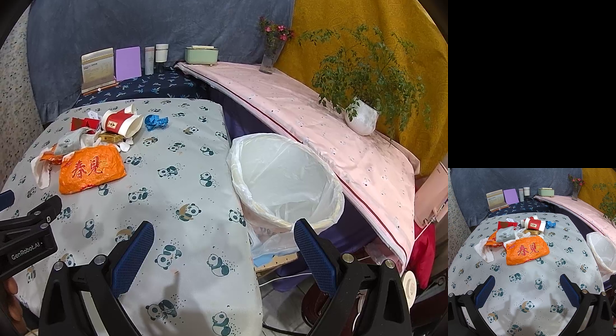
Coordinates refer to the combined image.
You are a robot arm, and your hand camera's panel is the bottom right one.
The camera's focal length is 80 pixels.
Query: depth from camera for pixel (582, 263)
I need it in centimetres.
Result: ~24.2 centimetres.
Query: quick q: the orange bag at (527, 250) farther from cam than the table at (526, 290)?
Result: Yep.
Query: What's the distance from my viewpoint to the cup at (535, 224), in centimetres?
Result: ~30.5 centimetres.
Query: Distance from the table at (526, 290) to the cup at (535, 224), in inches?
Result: ~9.5 inches.
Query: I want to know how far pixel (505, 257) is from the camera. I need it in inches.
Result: ~10.7 inches.
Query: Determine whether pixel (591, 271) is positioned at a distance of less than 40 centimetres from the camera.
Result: Yep.
